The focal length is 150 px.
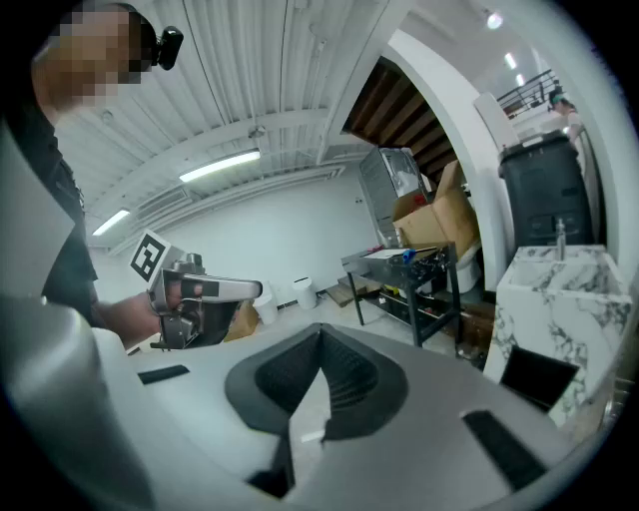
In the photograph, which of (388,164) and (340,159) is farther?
(340,159)

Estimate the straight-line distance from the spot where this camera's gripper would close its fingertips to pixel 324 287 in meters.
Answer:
3.204

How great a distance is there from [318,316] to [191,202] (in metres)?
3.092

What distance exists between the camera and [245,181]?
2842 mm

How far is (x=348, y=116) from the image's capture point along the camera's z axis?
1762mm

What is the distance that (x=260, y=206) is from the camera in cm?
298.5

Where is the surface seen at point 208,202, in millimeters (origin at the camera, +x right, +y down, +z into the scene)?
(-2111, -959, 2406)

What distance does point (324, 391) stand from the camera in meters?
0.950

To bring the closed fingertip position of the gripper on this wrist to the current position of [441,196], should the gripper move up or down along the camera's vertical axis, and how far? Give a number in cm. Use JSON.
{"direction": "up", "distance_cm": 44.8}

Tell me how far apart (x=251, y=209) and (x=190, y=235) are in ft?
4.822

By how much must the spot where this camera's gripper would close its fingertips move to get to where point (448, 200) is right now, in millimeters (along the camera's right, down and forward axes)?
(962, -438, 763)

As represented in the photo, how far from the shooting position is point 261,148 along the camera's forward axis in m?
2.057

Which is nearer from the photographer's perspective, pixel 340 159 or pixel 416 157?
pixel 416 157

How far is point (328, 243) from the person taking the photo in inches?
128.91

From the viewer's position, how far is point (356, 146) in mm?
2555

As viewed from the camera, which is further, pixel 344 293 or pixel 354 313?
pixel 344 293

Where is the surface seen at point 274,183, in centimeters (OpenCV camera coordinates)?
(-87.5, -135.2, 271.4)

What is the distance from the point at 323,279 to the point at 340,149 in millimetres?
2695

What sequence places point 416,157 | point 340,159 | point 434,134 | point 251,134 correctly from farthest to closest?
point 340,159 > point 416,157 > point 434,134 > point 251,134

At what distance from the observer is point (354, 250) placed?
339.9 centimetres

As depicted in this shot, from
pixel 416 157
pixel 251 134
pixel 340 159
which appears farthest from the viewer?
pixel 340 159

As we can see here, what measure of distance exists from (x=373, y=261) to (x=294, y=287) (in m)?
1.956

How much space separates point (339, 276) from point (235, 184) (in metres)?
3.055

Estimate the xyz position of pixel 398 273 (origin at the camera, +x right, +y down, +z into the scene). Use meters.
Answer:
(0.442, 0.120, 0.770)

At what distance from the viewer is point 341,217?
132.54 inches

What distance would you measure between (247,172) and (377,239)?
10.660 ft

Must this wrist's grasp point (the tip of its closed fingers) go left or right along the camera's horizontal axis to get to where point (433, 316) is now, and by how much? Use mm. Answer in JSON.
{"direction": "right", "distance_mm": 820}
